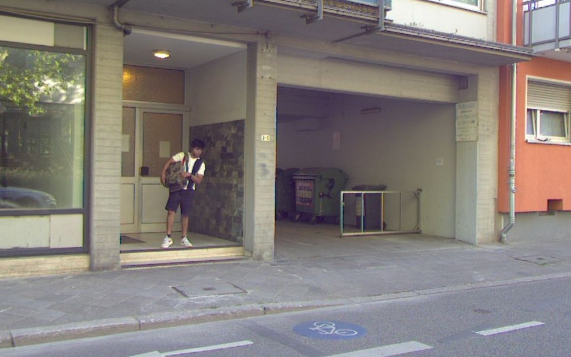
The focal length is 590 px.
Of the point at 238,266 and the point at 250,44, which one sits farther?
the point at 250,44

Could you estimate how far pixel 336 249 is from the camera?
34.0 ft

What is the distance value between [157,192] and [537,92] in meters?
8.75

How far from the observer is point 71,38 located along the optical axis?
7.93 meters

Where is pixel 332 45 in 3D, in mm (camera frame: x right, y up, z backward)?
(792, 2193, -10214)

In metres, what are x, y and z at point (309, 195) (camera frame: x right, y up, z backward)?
(0.60, -0.41, -15.35)

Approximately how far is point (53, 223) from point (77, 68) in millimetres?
2230

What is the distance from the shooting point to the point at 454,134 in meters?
12.7

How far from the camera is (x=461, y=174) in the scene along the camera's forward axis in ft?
41.3

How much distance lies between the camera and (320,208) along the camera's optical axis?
15423 mm

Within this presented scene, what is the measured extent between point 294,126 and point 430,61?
6.80m

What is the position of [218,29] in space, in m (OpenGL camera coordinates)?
(-1.05, 2.22, -9.04)

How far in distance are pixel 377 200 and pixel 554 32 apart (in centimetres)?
478

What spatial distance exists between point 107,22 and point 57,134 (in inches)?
83.6

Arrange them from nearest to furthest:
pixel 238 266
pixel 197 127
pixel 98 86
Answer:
pixel 98 86
pixel 238 266
pixel 197 127

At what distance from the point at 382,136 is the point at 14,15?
31.0 ft

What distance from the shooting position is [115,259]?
8.31 metres

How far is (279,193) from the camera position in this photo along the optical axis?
653 inches

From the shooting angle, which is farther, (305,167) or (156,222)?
(305,167)

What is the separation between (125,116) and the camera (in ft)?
35.3

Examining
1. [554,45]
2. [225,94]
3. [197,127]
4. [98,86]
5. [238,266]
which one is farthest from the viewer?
[554,45]

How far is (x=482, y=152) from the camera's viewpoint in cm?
1246

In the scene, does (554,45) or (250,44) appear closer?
(250,44)
